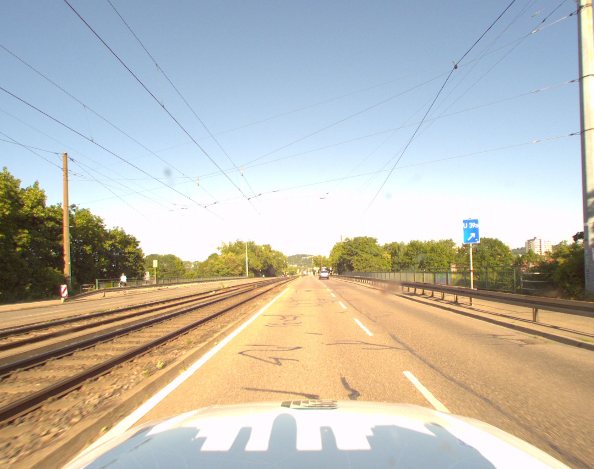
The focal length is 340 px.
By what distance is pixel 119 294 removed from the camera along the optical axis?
31928 mm

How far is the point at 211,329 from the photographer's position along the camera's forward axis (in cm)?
840

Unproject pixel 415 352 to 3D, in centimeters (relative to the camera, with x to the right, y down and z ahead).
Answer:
(222, 217, 618)

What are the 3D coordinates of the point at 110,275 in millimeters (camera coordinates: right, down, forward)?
(-21507, 4816, 40040)

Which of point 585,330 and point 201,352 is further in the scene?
point 585,330

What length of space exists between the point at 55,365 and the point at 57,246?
2881cm

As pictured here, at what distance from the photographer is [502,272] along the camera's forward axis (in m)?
16.3

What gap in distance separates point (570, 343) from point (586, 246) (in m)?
7.05

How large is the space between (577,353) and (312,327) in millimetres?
5636

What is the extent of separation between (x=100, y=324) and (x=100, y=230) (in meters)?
29.8

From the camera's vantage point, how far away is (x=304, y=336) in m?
7.93

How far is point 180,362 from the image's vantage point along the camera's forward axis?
17.5ft

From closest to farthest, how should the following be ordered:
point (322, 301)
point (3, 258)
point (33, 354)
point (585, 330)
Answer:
point (33, 354)
point (585, 330)
point (322, 301)
point (3, 258)

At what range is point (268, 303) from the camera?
16.5 m

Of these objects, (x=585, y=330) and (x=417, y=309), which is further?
(x=417, y=309)

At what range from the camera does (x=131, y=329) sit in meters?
8.73

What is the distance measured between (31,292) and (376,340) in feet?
92.1

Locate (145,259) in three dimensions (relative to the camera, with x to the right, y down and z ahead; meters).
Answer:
(-18.70, 3.12, 42.78)

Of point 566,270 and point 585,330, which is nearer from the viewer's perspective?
point 585,330

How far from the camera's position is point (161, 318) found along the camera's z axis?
10411mm

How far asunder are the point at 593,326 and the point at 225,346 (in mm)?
8189

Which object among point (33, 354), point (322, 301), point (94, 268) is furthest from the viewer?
point (94, 268)

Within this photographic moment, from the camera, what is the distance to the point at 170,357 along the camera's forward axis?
5.68 meters
